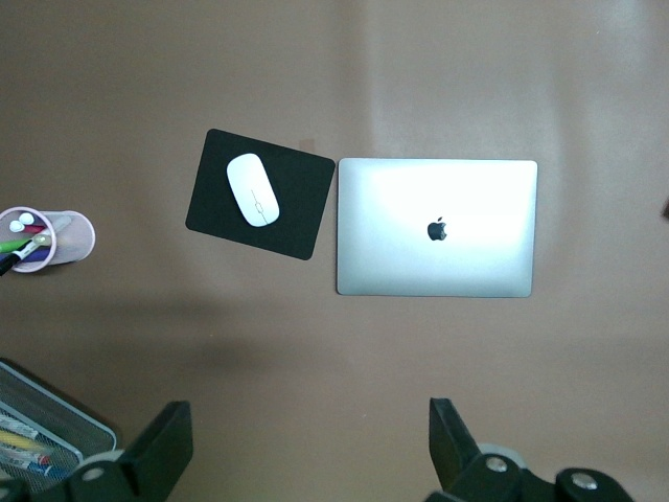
closed laptop pixel:
(436,226)
point (192,180) depth:
64 cm.
point (597,134) range from camera:
61 cm.
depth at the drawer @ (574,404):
Not in the image.
